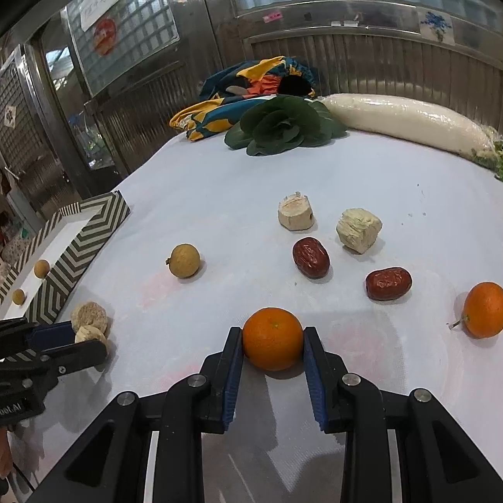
Prompt: The colourful cloth bag — depth in mm? Roughly is fine. Number only.
Response: 409

Prompt: Quick one: is the orange under 70 mm wide? Reply YES or NO.
Response: YES

Prompt: Which sits closer to the camera, the longan or the long white radish, in this frame?
Response: longan

Prompt: Which one is less deep in the scene, the orange or the leafy green vegetable?
Response: orange

